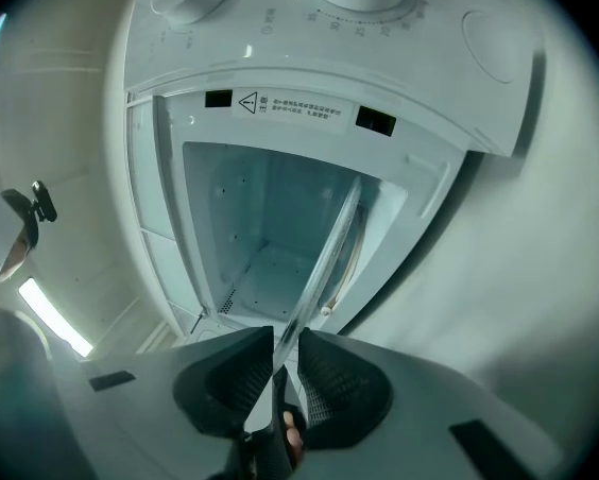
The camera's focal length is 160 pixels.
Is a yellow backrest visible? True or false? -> False
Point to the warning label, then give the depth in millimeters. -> x=296, y=105, 78 millimeters
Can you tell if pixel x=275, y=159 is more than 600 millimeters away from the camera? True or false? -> False
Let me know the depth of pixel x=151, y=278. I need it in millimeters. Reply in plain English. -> Somewhere near 1524 millimeters.
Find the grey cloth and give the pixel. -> The camera can't see the grey cloth from here.
